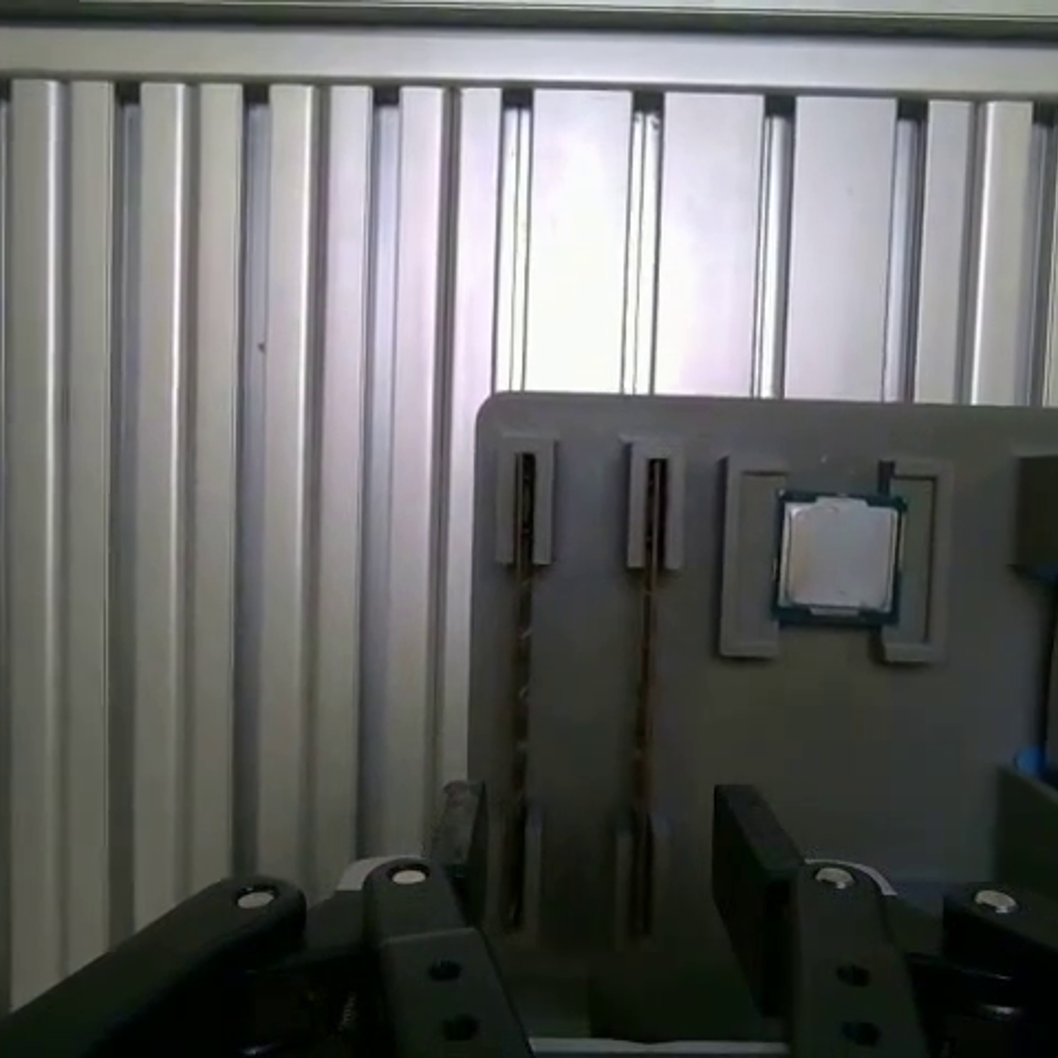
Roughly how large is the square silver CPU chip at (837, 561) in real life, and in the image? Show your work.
Real size ≈ 3.6 cm
Edges: (835, 622), (841, 494)
Size in pixels = √((841 − 835)² + (622 − 494)²) = 128 px
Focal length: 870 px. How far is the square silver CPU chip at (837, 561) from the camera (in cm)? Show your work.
Depth = focal length × real size ÷ size in pixels = 870 × 3.6 ÷ 128 = 24.5 cm
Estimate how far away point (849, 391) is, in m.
0.260
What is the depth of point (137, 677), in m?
0.273
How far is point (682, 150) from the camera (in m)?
0.259
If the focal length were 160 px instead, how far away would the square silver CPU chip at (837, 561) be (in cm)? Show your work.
Depth = focal length × real size ÷ size in pixels = 160 × 3.6 ÷ 128 = 4.5 cm
